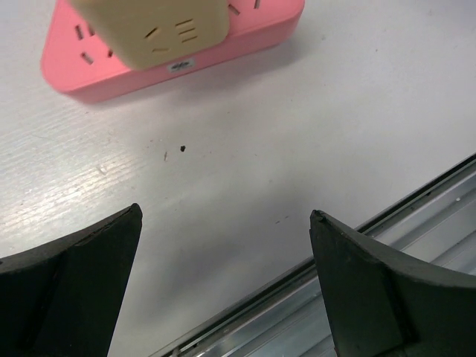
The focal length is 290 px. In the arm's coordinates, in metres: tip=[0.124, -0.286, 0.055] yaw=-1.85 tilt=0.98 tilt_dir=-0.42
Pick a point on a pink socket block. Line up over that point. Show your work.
Pink socket block: pixel (79, 67)
Where the gripper would land: (213, 212)
Offset right in the image ≈ -0.079 m
Offset up in the image ≈ 0.078 m
Image right, in the arm's axes = (cos(yaw), sin(yaw)) = (cos(-1.85), sin(-1.85)) = (-0.276, -0.961)
Image up, in the arm's axes = (-sin(yaw), cos(yaw)) = (0.961, -0.276)
Move = offset right · image right + offset up · image up = -0.079 · (-0.276, -0.961) + 0.078 · (0.961, -0.276) = (0.097, 0.054) m
Target = tip + move = (0.124, -0.286) + (0.097, 0.054) = (0.221, -0.232) m
Distance to move = √(0.097² + 0.054²) = 0.111 m
Lined up already (within 0.02 m)? 0.111 ≥ 0.02, so no
